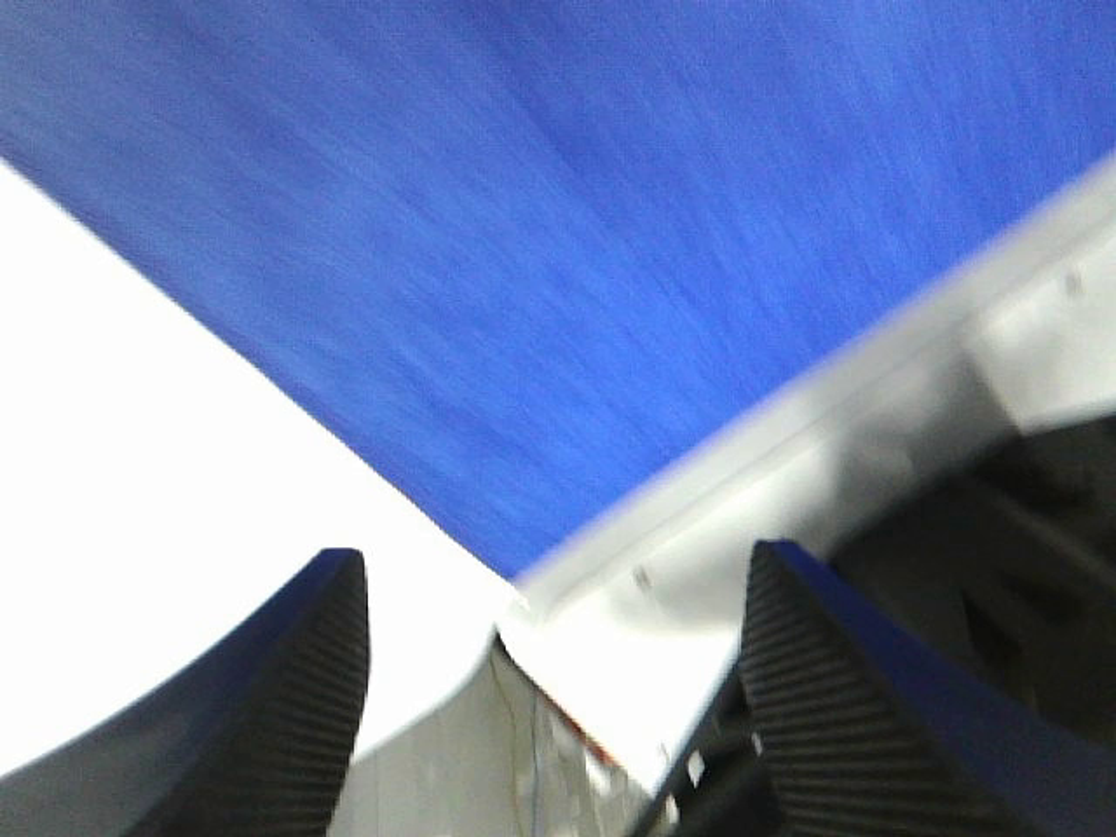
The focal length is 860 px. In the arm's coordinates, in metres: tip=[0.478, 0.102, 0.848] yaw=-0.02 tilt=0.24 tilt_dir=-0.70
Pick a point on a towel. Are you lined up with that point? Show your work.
Towel: at (523, 244)
Spot straight below the gripper: (466, 284)
Offset right in the image ~ 0.015 m
Offset up in the image ~ 0.010 m
Image right, in the arm's axes = (cos(yaw), sin(yaw)) = (cos(-0.02), sin(-0.02)) = (1.000, -0.020)
Image up, in the arm's axes = (-sin(yaw), cos(yaw)) = (0.020, 1.000)
Move = offset right * image right + offset up * image up = 0.015 * (1.000, -0.020) + 0.010 * (0.020, 1.000) = (0.015, 0.010) m
Goal = tip + move = (0.478, 0.102) + (0.015, 0.010) = (0.493, 0.112) m
Length of the move = sqrt(0.015**2 + 0.010**2) = 0.018 m
Lined up (within 0.02 m)? 0.018 < 0.02, so yes
